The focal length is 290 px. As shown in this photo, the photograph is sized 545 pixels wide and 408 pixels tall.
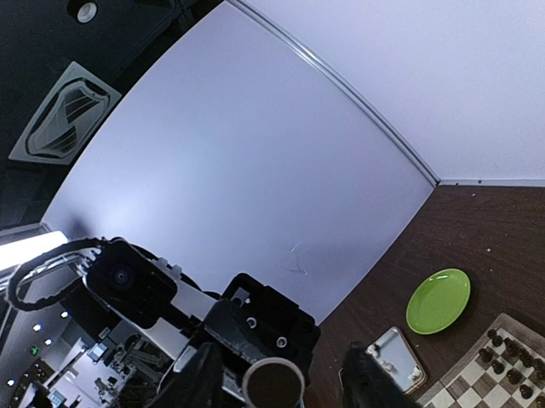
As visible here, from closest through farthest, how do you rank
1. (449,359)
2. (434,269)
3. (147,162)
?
1. (449,359)
2. (434,269)
3. (147,162)

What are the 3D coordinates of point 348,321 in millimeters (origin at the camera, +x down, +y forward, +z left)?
(321, 713, -192)

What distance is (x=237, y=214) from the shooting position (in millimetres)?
844

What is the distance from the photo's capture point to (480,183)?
646 millimetres

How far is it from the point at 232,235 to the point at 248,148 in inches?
10.21

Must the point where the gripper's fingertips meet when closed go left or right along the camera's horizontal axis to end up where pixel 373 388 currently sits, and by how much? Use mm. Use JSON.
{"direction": "right", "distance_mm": 24}

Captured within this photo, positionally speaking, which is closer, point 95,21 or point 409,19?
point 409,19

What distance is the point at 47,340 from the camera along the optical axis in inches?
106.07

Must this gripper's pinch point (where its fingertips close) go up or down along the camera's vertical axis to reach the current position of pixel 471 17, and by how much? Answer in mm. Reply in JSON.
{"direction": "up", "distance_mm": 353}

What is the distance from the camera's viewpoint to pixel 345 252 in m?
0.867

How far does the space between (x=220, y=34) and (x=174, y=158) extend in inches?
16.72

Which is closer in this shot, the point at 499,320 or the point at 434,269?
the point at 499,320

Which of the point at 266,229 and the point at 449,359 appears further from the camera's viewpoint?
the point at 266,229

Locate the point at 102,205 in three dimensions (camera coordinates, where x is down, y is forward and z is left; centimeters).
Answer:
(1.1, 80.2, 55.1)

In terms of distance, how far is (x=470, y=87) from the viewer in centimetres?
45.9

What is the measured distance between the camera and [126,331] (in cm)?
92.9

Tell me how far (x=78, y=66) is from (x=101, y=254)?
2.241 metres

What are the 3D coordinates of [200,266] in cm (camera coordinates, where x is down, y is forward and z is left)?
(19.6, 84.3, 23.2)

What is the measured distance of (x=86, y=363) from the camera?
2.789m

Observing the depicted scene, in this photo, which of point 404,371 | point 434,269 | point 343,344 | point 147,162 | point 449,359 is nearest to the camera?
point 449,359

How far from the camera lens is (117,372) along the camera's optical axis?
3058 mm

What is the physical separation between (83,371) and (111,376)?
0.386 m

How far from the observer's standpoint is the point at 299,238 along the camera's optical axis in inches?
33.86

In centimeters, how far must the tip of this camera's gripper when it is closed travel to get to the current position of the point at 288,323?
9.1

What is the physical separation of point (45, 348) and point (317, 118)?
4.301 m

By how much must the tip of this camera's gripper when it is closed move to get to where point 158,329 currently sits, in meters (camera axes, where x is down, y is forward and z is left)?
(0.026, 0.068, 0.076)

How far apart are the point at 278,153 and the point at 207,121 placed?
231 millimetres
